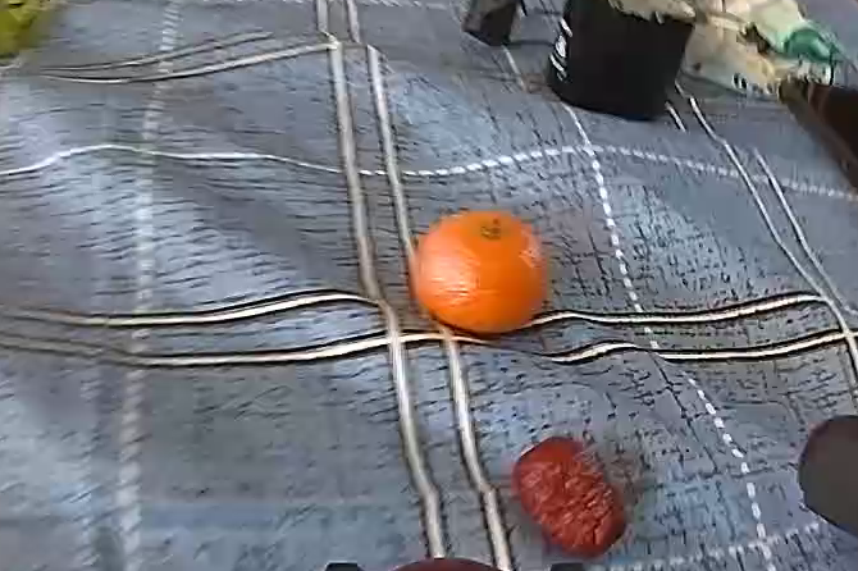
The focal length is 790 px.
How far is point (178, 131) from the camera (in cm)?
24.8
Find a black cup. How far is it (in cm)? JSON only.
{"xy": [621, 53], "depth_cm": 30.0}
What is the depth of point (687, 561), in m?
0.188
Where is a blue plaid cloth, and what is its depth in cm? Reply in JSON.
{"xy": [77, 289], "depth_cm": 20.7}
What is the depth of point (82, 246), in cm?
21.9
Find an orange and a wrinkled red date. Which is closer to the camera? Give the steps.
Orange: pixel (480, 273), depth ≈ 21.2 cm
Wrinkled red date: pixel (570, 497), depth ≈ 18.1 cm
Comparison: 18.1 < 21.2
Answer: wrinkled red date
